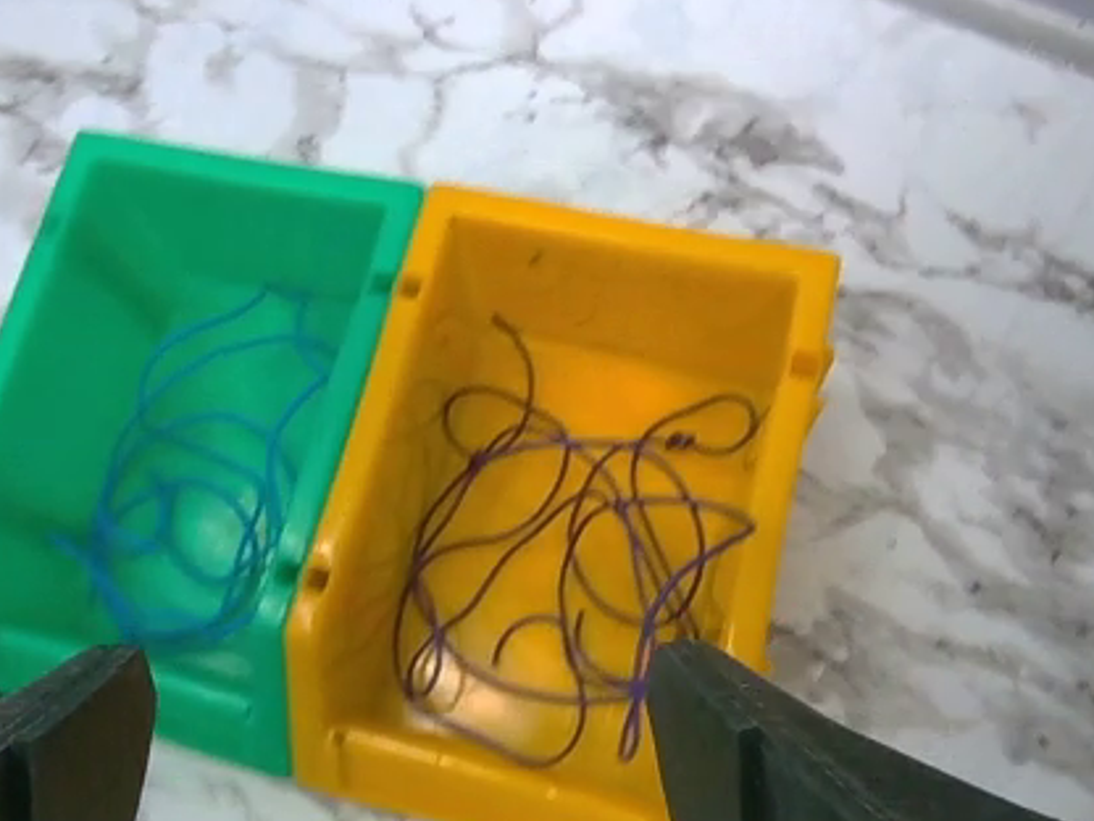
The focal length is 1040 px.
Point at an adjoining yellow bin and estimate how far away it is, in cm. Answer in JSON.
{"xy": [461, 693], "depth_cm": 34.1}
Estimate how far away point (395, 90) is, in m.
0.413
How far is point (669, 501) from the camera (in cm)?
34.0
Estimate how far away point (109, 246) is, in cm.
34.8
